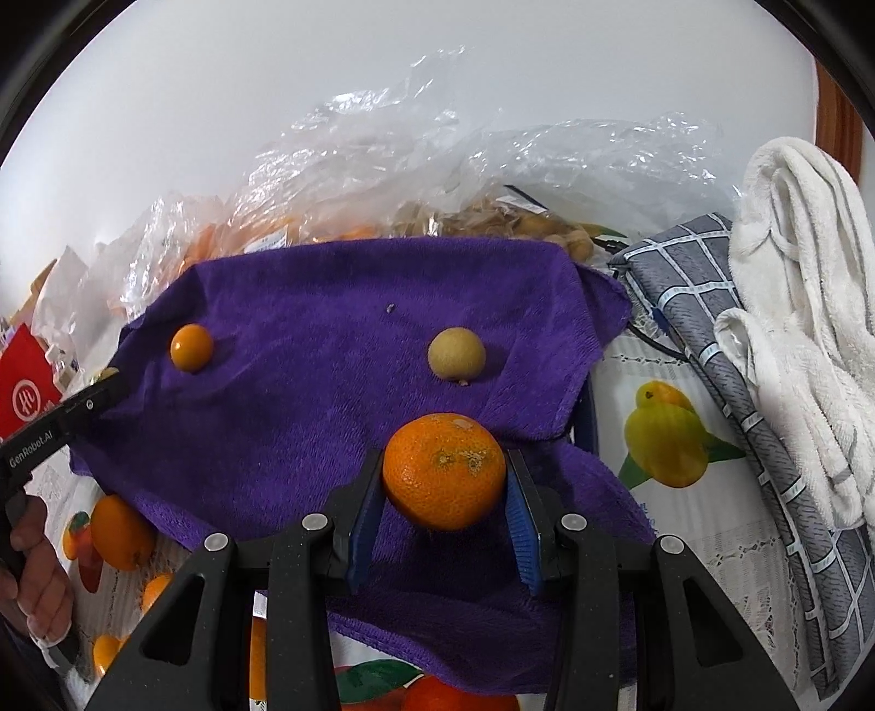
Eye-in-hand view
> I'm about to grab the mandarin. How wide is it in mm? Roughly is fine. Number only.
39
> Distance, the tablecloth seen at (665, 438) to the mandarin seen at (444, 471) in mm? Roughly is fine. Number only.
118
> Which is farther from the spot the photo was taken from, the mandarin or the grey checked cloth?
grey checked cloth
